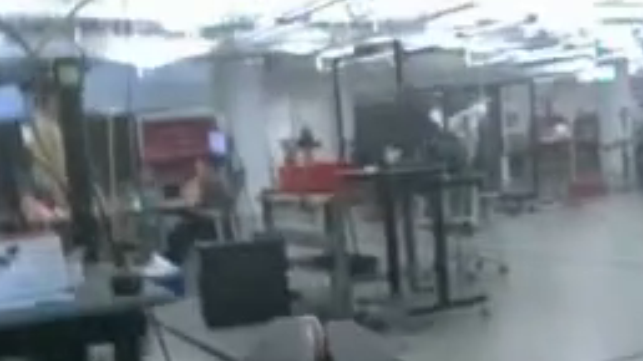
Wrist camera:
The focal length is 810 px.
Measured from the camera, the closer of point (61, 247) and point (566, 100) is point (61, 247).
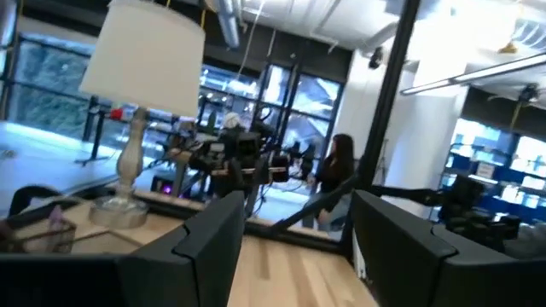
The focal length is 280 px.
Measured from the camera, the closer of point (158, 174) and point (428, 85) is point (158, 174).
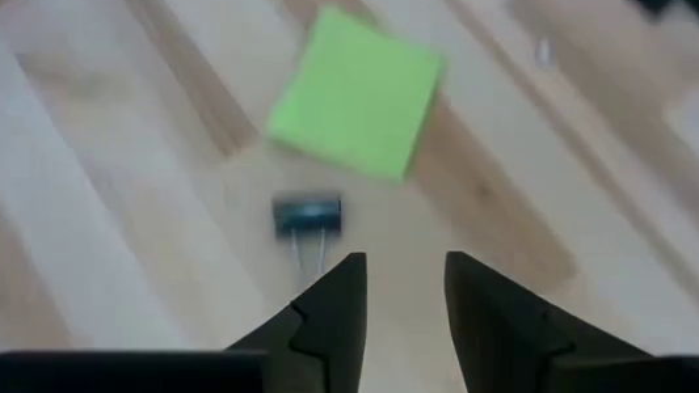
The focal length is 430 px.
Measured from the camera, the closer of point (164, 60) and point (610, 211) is point (610, 211).
